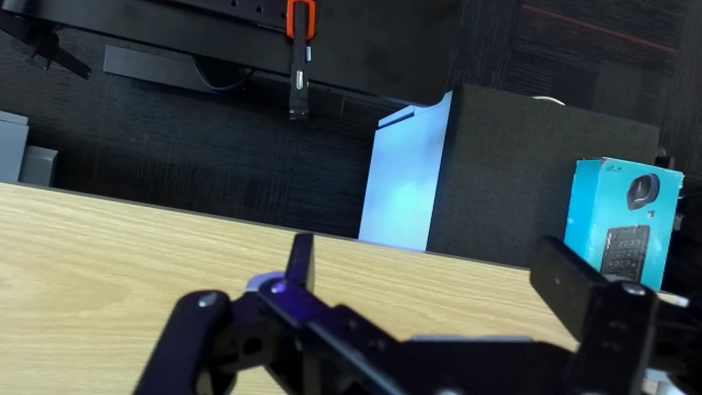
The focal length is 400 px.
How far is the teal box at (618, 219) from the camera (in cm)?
75.8
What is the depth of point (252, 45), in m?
0.43
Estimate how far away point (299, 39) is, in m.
0.41
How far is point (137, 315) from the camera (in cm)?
40.3
